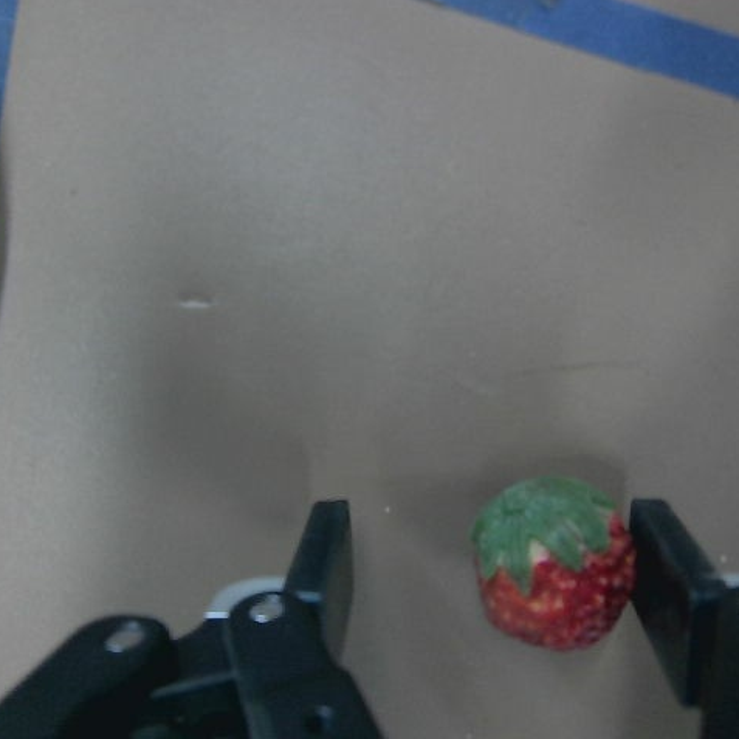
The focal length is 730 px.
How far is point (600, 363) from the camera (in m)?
0.145
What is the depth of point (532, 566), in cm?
13.4
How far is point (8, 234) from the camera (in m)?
0.147
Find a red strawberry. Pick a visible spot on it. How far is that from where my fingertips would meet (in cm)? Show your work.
Where the fingertips would meet: pixel (490, 540), depth ≈ 15.9 cm
Red strawberry: pixel (555, 552), depth ≈ 13.3 cm
Forward = object depth - fingertip depth = 13.3 - 15.9 = -2.6 cm
Right of the fingertips ≈ 1.0 cm
Down from the fingertips ≈ -0.4 cm
Total distance = √(forward² + right² + down²) = √((-2.6)² + 1.0² + (-0.4)²) = 2.8 cm
